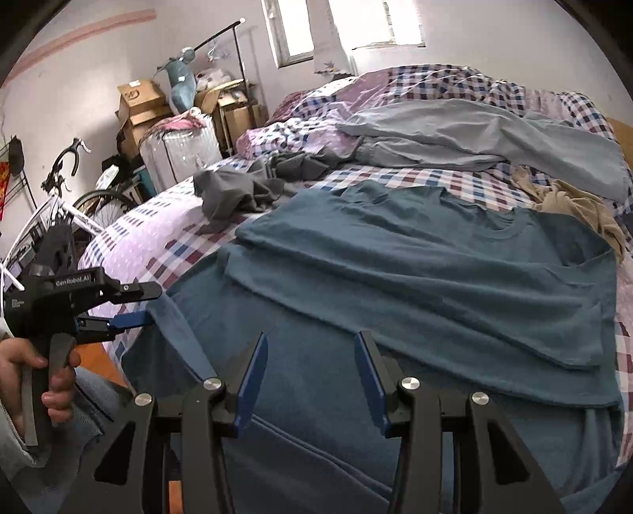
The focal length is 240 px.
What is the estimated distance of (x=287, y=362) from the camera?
181 mm

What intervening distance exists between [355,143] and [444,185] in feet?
1.09

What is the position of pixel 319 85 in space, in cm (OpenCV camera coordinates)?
(4.5, -115.8, 115.9)

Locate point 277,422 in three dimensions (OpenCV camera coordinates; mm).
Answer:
(-24, 101, 143)

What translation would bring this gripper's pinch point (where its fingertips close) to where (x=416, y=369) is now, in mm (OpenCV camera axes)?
(72, 30, 23)

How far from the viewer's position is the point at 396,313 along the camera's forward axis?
18.7cm

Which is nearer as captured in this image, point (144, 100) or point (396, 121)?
point (396, 121)

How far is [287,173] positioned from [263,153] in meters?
0.35

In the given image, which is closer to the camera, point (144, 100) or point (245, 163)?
point (245, 163)

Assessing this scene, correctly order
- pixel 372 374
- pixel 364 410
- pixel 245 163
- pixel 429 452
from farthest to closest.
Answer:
1. pixel 245 163
2. pixel 364 410
3. pixel 372 374
4. pixel 429 452

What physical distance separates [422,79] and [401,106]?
0.20 m

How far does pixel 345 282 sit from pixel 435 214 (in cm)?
21.1

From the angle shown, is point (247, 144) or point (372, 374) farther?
point (247, 144)

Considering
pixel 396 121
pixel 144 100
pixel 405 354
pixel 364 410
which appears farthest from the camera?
pixel 144 100

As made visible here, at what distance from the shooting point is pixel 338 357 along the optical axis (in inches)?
6.84

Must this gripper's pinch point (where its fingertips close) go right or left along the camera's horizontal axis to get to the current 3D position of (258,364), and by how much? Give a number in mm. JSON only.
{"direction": "left", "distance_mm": 23}

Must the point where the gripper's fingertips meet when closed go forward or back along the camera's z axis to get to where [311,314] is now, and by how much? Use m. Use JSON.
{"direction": "forward", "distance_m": 0.078}

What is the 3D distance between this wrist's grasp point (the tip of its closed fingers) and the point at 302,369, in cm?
5.6

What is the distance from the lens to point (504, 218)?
289mm

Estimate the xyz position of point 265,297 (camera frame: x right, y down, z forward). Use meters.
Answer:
(-0.047, 0.022, 0.237)

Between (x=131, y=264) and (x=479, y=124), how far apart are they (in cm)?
94.8

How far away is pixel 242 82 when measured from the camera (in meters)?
1.19

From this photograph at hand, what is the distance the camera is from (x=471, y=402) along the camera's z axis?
0.203 feet

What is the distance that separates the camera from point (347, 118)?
731 mm

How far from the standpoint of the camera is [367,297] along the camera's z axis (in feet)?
0.67

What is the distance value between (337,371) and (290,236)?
0.554 feet

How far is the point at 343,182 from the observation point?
0.49 m
